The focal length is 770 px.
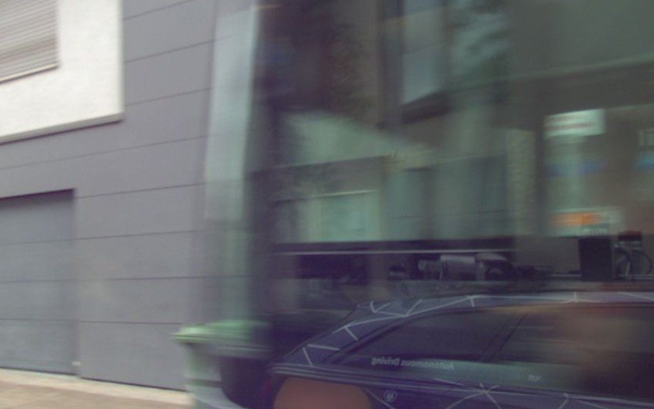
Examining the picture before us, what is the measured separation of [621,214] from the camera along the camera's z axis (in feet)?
7.21

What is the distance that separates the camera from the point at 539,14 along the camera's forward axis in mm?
1876

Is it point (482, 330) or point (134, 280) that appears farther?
point (134, 280)

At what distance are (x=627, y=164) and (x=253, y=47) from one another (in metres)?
0.97

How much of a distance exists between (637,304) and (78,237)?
26.2 feet

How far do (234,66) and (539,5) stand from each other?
828 mm

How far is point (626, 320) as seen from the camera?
2.02 meters

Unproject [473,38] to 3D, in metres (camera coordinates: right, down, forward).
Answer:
(0.34, -0.39, 2.03)

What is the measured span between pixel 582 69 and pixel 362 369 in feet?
19.9

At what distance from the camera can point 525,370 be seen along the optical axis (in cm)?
678

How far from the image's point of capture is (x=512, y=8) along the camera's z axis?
76.2 inches

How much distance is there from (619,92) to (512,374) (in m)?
5.21

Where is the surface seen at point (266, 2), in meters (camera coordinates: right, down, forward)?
(-0.15, -0.48, 1.91)

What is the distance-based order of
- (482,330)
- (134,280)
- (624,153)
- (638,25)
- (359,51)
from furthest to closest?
1. (134,280)
2. (482,330)
3. (624,153)
4. (359,51)
5. (638,25)

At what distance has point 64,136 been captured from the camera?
30.2 feet

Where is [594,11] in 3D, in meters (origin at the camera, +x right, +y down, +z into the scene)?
(0.55, -0.40, 1.83)

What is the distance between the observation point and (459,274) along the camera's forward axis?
705 centimetres

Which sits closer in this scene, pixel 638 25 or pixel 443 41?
pixel 638 25

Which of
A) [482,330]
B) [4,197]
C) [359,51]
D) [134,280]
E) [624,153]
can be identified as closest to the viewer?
[359,51]

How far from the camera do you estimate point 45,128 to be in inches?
373

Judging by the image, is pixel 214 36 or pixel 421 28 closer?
pixel 421 28

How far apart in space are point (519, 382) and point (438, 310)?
33.9 inches

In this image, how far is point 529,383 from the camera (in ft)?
22.0
